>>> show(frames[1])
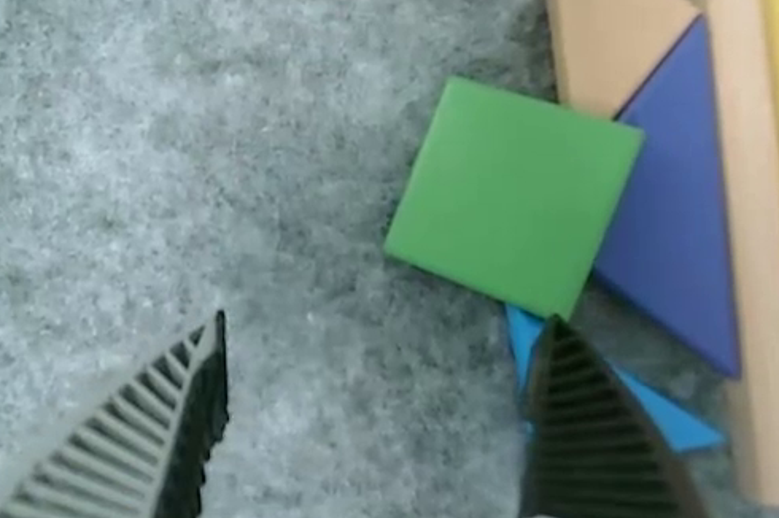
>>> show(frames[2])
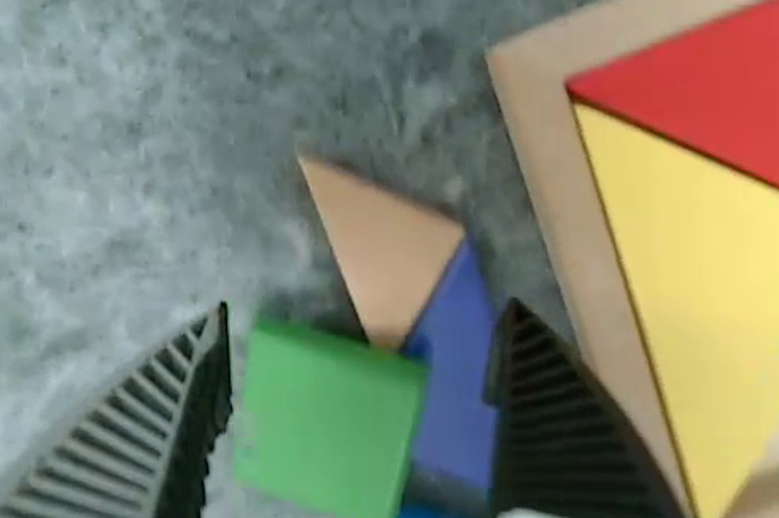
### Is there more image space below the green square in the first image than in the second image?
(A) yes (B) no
(A) yes

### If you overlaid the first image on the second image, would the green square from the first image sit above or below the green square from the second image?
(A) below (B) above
(B) above

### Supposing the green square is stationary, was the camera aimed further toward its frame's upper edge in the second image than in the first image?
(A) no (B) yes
(B) yes

